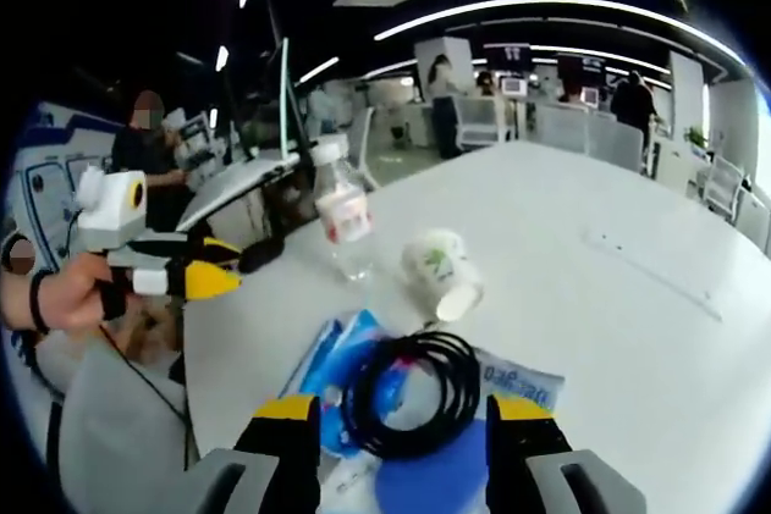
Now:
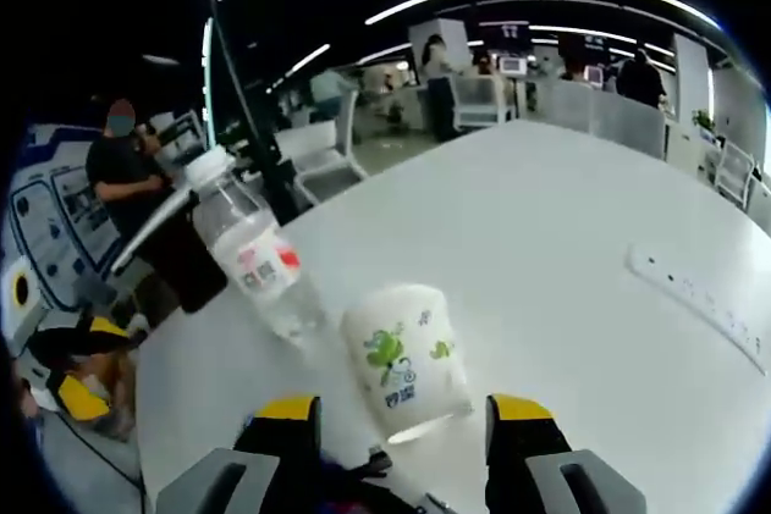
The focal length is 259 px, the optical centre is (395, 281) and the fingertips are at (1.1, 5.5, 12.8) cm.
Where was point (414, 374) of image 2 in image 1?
[453, 266]
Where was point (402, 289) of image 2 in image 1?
[440, 234]
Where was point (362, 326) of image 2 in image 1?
[421, 248]
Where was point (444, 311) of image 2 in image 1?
[463, 247]
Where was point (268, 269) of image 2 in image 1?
[358, 219]
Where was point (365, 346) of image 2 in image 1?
[424, 256]
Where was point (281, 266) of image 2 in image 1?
[365, 220]
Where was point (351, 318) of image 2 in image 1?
[412, 246]
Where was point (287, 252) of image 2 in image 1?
[367, 212]
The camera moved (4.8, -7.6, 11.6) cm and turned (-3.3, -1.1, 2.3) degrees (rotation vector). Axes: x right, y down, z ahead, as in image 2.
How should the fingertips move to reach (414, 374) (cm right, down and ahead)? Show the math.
In image 1: (453, 266)
Lens distortion: small
Without the rotation = (453, 266) rotated by (3.3, 1.1, -2.3) degrees = (458, 248)
Shift in y = 248 - 374 = -126 px
Pixels from centre = 248 - 281 = -33 px
Depth = (focal length · move down - pixels from centre · move ahead) / shift = (259 · (-7.6) - (-33) · 11.6) / (-126) = (-1968.4 - (-382.8)) / (-126) = -1585.6 / (-126) = 12.6 cm
Right of the camera ≈ 1.0 cm
Down from the camera ≈ 4.7 cm
From the fingertips = (right, down, depth) - fingertips = (1.0, 4.7, 12.6) - (1.1, 5.5, 12.8) = (-0.1, -0.8, -0.2) cm
Is that point where the fingertips would close? yes
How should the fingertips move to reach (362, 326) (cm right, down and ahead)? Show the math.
In image 1: (421, 248)
Lens distortion: small
Without the rotation = (421, 248) rotated by (3.3, 1.1, -2.3) degrees = (425, 231)
Shift in y = 231 - 326 = -95 px
Pixels from centre = 231 - 281 = -50 px
Depth = (focal length · move down - pixels from centre · move ahead) / shift = (259 · (-7.6) - (-50) · 11.6) / (-95) = (-1968.4 - (-580)) / (-95) = -1388.4 / (-95) = 14.6 cm
Right of the camera = (x - centre x) · depth / focal length = (362 - 395) · 14.6 / 259 = -1.9 cm
Down from the camera = (y - centre y) · depth / focal length = (326 - 281) · 14.6 / 259 = 2.5 cm
From the fingertips = (right, down, depth) - fingertips = (-1.9, 2.5, 14.6) - (1.1, 5.5, 12.8) = (-3.0, -3.0, 1.8) cm
Is that point where the fingertips would close? no
